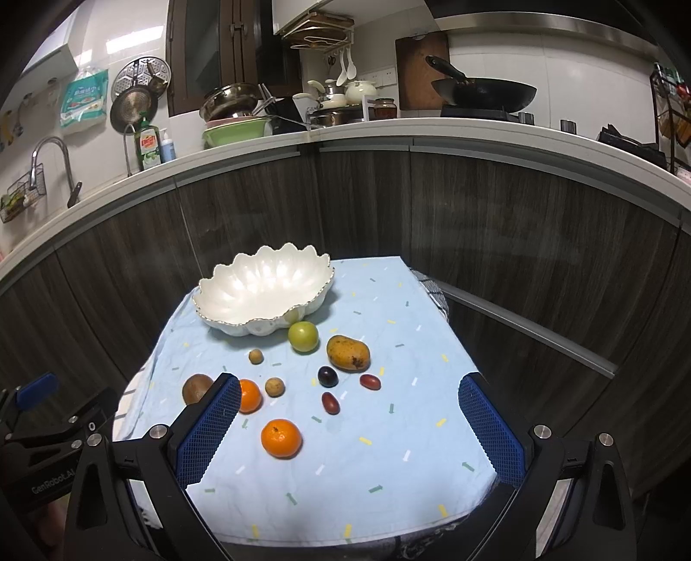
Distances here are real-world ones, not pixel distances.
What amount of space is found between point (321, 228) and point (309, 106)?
752 millimetres

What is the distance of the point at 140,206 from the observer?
487 mm

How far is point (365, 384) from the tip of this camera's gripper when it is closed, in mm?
225

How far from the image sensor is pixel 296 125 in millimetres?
1081

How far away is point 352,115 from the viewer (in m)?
1.053

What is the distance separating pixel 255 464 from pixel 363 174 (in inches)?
26.66

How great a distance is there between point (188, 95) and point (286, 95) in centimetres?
54.5

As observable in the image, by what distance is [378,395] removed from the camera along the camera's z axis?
0.329 m

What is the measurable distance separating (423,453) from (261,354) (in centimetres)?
27.7

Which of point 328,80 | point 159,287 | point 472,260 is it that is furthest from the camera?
point 328,80

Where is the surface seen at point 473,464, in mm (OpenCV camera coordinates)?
(135, 182, 224)

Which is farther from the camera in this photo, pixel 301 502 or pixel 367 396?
pixel 367 396

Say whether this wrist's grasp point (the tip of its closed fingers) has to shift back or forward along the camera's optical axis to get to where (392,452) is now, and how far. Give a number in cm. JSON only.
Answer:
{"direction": "forward", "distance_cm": 12.8}

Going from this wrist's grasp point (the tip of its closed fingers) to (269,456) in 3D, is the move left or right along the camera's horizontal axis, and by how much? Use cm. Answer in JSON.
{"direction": "left", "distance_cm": 9.4}

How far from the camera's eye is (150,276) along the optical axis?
0.575 metres

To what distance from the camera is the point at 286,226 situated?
0.820 metres

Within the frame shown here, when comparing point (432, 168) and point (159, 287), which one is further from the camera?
point (159, 287)

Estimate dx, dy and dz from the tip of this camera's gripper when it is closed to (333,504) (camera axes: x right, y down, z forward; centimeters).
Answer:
(-1.7, 17.4, 8.1)

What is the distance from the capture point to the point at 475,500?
0.189m

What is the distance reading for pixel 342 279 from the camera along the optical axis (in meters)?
0.585

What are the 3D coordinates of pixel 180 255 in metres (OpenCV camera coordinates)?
(-0.462, -0.116, 0.618)

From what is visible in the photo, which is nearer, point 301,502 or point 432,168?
point 301,502

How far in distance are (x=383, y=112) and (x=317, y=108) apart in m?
0.387

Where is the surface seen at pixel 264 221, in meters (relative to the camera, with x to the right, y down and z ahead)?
(-0.258, -0.233, 0.761)

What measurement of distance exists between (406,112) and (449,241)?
0.811 metres

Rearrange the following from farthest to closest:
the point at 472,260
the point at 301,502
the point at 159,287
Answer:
the point at 159,287
the point at 472,260
the point at 301,502

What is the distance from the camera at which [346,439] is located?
278 mm
